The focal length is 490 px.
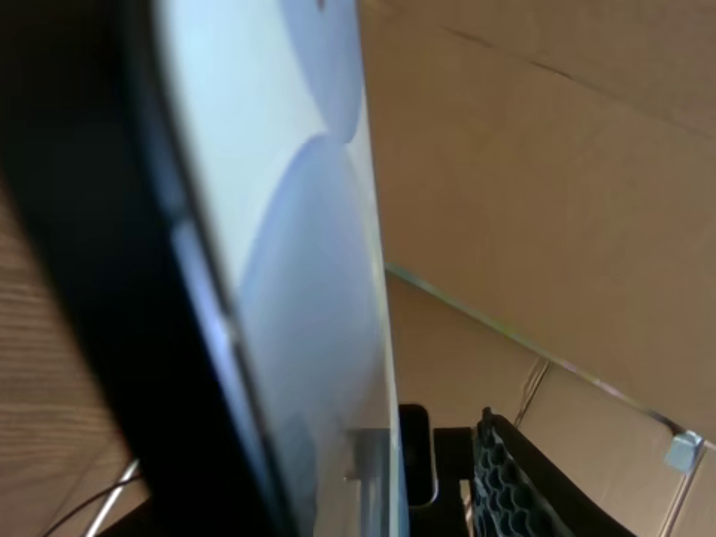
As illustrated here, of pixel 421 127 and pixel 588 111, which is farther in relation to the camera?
pixel 421 127

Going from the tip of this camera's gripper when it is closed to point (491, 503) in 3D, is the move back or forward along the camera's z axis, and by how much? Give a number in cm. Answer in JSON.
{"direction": "back", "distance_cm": 2.4}

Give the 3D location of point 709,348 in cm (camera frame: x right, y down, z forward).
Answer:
(38.1, 8.7, 51.7)

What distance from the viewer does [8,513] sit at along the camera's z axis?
0.43 meters

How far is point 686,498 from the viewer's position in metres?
0.86

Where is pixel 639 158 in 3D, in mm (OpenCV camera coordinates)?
(188, -73, 321)

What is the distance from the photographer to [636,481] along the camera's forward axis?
879 mm

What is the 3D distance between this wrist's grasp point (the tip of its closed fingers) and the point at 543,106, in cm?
30.0

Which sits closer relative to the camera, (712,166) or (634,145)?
(712,166)

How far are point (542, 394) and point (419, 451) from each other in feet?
2.70

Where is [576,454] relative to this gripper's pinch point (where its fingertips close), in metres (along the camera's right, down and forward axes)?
(0.411, 0.316, 0.807)

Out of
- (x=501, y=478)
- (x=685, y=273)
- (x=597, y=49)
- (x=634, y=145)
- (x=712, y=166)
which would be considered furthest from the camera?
(x=685, y=273)

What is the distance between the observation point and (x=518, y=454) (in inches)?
2.94

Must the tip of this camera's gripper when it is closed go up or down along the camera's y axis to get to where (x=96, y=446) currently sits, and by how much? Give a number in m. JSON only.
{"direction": "down", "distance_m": 0.150}

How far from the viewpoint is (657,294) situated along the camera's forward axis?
475 millimetres

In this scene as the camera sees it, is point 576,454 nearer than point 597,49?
No

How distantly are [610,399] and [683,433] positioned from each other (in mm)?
139

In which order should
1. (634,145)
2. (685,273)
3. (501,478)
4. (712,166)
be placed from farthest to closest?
(685,273) → (634,145) → (712,166) → (501,478)

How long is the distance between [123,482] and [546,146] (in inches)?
23.55

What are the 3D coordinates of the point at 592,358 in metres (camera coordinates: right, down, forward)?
(0.385, 0.148, 0.787)

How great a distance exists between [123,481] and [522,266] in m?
0.56

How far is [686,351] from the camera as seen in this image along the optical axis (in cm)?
55.4

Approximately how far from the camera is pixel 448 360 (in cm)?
97.3

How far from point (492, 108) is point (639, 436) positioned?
2.670ft

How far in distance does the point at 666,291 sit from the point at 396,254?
490 mm

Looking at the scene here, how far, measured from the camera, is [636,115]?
290mm

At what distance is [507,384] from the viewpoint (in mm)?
950
